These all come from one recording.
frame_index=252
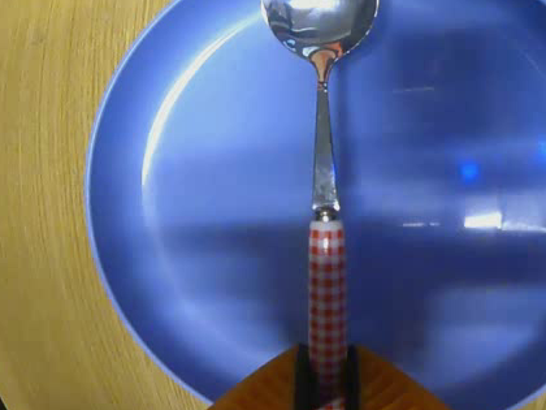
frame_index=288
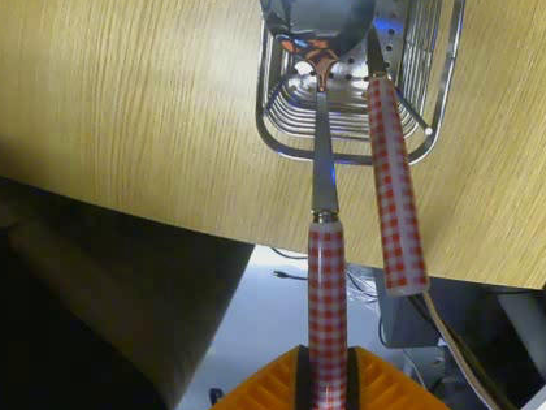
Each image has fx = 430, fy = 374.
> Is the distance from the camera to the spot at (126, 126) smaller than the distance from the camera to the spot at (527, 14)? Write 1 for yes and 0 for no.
0
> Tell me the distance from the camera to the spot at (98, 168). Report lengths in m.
0.292
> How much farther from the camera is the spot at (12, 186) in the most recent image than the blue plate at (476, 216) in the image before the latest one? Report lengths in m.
0.195
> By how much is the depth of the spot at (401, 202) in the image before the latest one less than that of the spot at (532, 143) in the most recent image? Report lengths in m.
0.097
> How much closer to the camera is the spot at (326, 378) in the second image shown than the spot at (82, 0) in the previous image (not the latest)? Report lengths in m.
0.089
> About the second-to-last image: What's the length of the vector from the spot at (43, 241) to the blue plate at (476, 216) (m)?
0.235
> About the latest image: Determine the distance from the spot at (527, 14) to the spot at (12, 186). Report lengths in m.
0.425
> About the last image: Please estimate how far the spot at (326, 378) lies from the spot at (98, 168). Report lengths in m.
0.240
